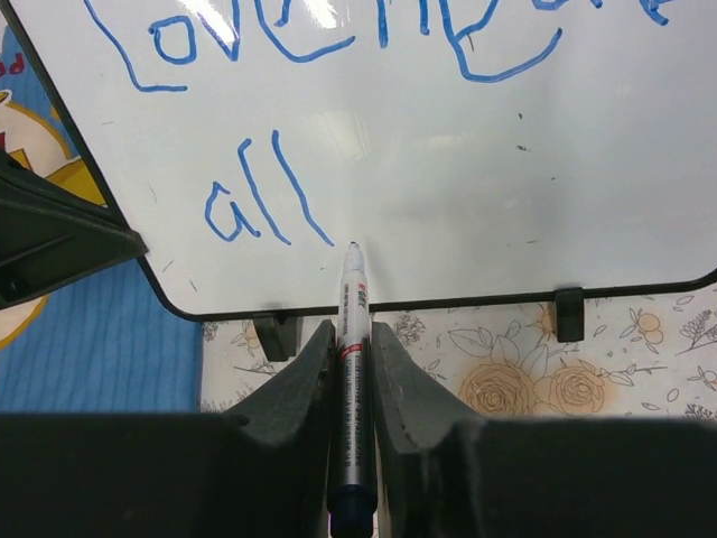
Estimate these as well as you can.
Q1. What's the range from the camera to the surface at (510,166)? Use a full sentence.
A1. From the viewpoint of this photo, the surface at (510,166) is 0.204 m away.

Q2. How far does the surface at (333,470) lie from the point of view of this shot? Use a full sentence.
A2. From the lens, the surface at (333,470) is about 0.096 m away.

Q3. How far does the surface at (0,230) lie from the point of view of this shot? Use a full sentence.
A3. The surface at (0,230) is at a depth of 0.252 m.

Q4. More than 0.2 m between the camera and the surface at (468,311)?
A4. yes

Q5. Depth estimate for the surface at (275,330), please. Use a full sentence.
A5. The estimated depth of the surface at (275,330) from the camera is 0.270 m.

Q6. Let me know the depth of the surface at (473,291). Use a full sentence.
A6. The surface at (473,291) appears at a camera distance of 0.246 m.

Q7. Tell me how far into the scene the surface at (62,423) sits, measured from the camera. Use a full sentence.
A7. The surface at (62,423) is at a depth of 0.034 m.

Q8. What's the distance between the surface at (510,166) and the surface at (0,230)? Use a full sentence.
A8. The estimated distance from the surface at (0,230) to the surface at (510,166) is 0.257 m.

